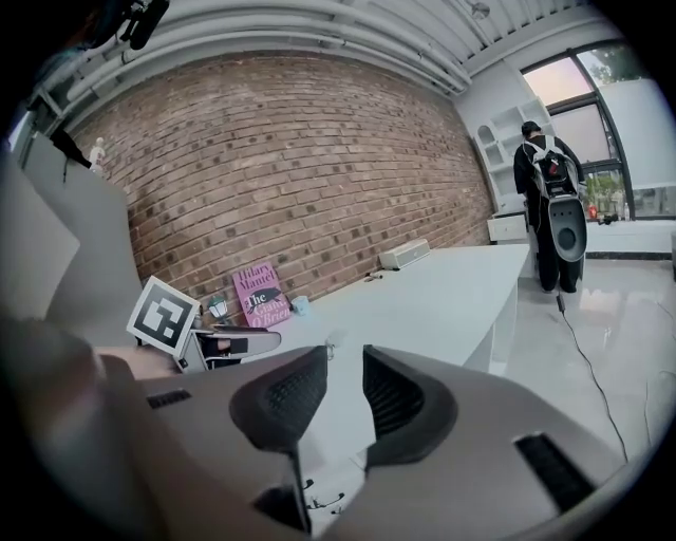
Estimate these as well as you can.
(1) which is nearer, point (391,136) or point (483,333)
Use a full sentence.
Solution: Comparing point (391,136) and point (483,333), the smaller distance from the camera belongs to point (483,333).
(2) Camera-to-point (428,144) range? Use a full sentence.
Solution: Measured from the camera, point (428,144) is 41.9 in away.
(3) How far is point (431,146) from where the picture was taken? Use a full sentence.
Solution: The camera depth at point (431,146) is 42.6 in.
(4) Would point (472,173) be more than 110 in from the camera in this shot? Yes or no?
Solution: no
